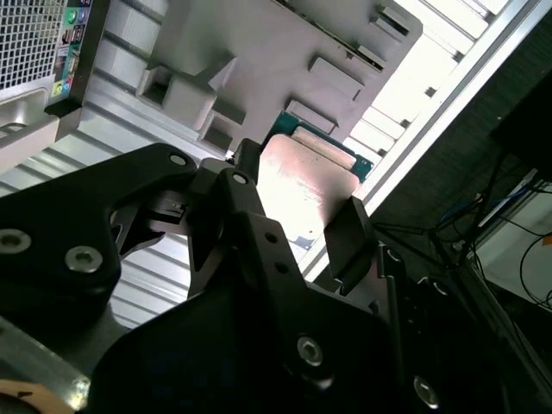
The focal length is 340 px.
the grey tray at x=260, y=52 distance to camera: 334 millimetres.
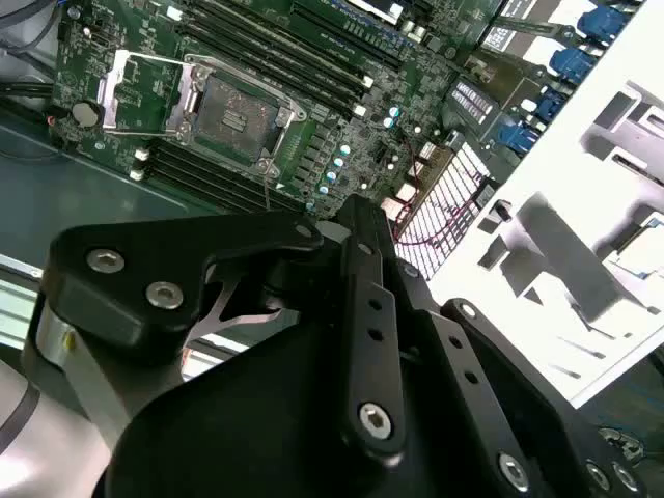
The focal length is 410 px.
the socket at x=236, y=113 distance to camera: 334 millimetres.
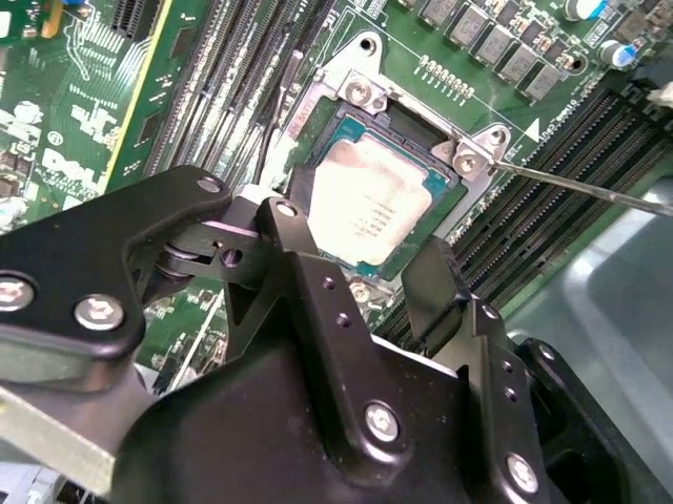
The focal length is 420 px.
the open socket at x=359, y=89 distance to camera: 140 millimetres.
